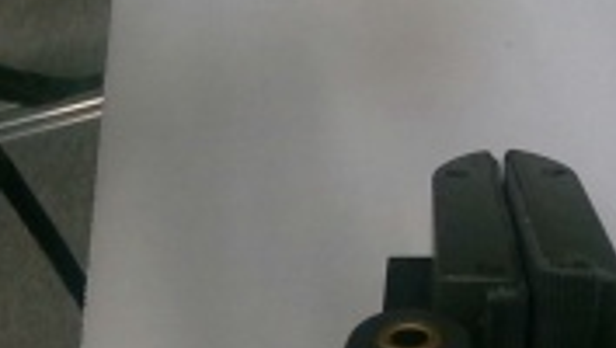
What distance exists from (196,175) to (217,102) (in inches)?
0.93

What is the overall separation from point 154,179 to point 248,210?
0.095 ft

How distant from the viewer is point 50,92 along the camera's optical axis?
137.1 cm

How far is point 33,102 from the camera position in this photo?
53.94 inches

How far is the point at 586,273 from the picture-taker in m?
0.070

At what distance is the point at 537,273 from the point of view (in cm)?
7.2

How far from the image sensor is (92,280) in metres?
0.182

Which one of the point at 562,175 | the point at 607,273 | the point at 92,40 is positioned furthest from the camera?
the point at 92,40

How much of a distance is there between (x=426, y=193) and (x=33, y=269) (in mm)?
1133

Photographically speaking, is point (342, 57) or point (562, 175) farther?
point (342, 57)

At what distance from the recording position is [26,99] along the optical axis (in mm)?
1365

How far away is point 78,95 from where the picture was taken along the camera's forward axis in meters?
1.351

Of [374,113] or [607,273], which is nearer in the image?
[607,273]

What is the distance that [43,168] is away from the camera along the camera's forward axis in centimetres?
127.1

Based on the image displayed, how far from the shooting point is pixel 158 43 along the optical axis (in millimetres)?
225

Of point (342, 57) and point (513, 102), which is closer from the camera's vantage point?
point (513, 102)

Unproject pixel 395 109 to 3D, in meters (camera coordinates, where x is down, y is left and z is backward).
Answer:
(-0.016, -0.022, -0.185)

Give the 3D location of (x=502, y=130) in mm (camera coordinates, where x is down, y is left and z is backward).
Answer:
(-10, -45, -171)

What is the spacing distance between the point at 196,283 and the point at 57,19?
1439 millimetres

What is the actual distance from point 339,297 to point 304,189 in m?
0.031

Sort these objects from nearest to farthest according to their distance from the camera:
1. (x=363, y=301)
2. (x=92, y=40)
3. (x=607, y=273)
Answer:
(x=607, y=273) → (x=363, y=301) → (x=92, y=40)

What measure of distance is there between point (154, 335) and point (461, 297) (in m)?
0.106

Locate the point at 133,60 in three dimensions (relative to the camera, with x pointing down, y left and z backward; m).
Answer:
(-0.032, 0.048, -0.223)
